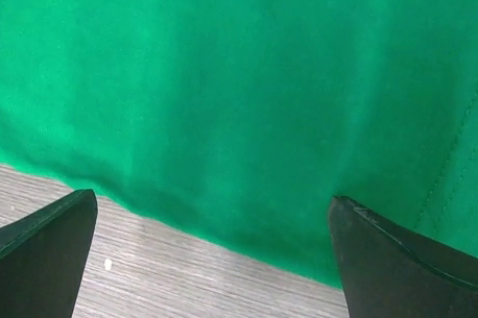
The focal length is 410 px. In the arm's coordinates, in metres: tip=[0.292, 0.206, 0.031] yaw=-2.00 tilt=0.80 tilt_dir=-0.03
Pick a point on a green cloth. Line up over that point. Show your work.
Green cloth: at (223, 69)
Going straight down, the gripper lands at: (226, 196)
Error right in the picture ≈ -0.001 m
Error up in the picture ≈ 0.051 m
Picture right, in the arm's axes = (cos(yaw), sin(yaw)) = (cos(-2.00), sin(-2.00)) = (-0.416, -0.909)
Picture up, in the arm's axes = (-sin(yaw), cos(yaw)) = (0.909, -0.416)
Move = error right × picture right + error up × picture up = -0.001 × (-0.416, -0.909) + 0.051 × (0.909, -0.416) = (0.047, -0.020) m
Target = tip + move = (0.292, 0.206) + (0.047, -0.020) = (0.339, 0.186) m
Length of the move = √(0.047² + (-0.020)²) = 0.051 m
Lined up before moving (within 0.02 m)? 0.051 ≥ 0.02, so no
